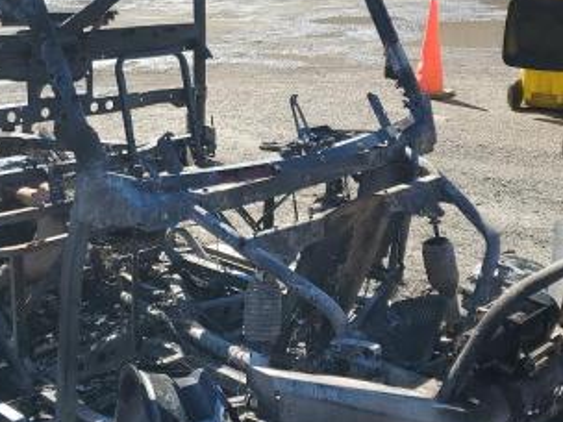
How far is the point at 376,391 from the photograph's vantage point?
2.92m

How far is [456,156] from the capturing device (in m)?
8.86

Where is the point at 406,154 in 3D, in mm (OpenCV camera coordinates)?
(498, -227, 3984)

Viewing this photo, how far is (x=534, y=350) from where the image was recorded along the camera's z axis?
3.26 metres

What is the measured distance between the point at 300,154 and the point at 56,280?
4.37 ft

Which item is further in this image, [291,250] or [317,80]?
[317,80]

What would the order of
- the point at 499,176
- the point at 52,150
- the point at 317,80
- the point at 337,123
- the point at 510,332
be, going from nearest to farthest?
the point at 510,332 → the point at 52,150 → the point at 499,176 → the point at 337,123 → the point at 317,80

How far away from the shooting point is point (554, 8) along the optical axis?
10.4m

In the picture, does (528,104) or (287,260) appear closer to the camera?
(287,260)

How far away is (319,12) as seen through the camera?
23.3m

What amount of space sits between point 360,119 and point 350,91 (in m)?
1.78

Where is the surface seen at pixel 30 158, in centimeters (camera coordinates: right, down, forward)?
(-141, -30, 543)

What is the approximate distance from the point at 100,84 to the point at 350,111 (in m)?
4.02

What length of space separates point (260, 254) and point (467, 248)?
3425mm

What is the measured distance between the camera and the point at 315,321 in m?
3.80

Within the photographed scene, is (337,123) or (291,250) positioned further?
(337,123)

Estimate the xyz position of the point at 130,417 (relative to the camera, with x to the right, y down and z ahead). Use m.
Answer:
(-0.48, 0.66, 3.11)

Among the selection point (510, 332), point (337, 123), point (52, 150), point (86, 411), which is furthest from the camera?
point (337, 123)

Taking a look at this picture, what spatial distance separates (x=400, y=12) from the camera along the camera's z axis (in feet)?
76.8

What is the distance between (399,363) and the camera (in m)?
3.80

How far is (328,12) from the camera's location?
2322 cm

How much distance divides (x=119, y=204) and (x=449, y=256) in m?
1.46

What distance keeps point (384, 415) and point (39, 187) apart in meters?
2.80
